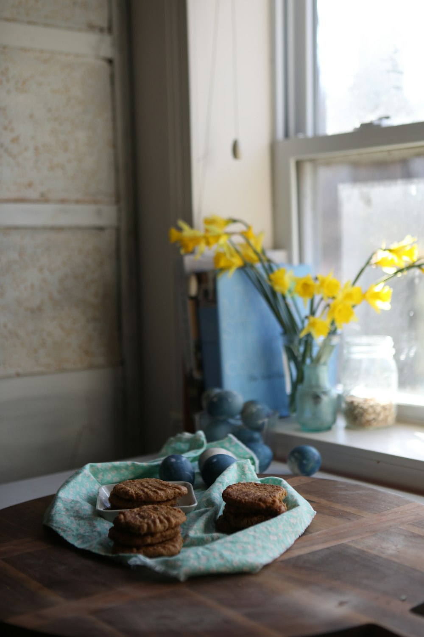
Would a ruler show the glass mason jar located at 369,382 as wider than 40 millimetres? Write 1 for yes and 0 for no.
1
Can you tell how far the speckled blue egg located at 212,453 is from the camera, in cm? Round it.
138 centimetres
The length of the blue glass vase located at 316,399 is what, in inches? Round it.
4 inches
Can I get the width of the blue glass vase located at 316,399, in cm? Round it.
6 centimetres
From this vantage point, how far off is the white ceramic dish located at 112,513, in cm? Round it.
122 centimetres
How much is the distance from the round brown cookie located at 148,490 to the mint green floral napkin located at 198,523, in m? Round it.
0.07 metres
